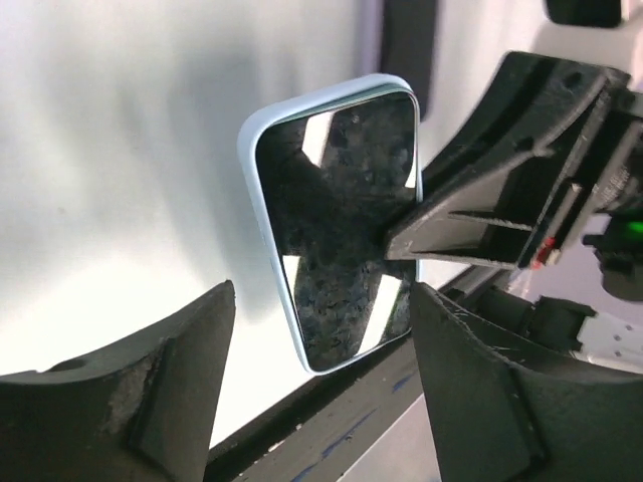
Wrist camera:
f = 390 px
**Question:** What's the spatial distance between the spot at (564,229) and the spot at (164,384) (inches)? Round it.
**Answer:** 8

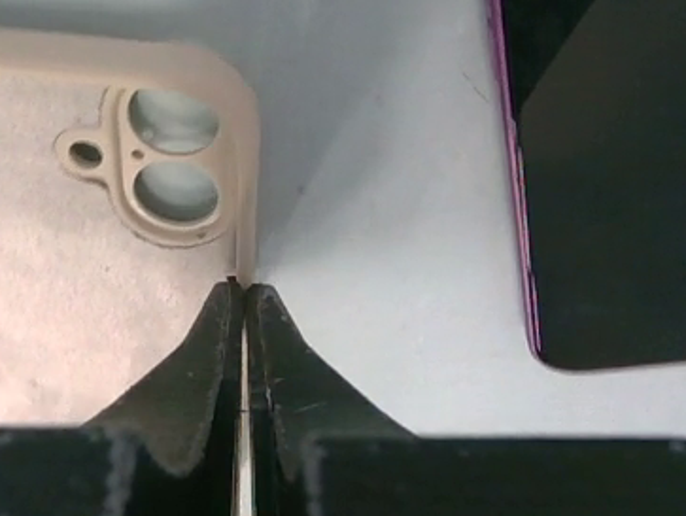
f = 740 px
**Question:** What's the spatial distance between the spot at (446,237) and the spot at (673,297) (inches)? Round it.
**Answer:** 2

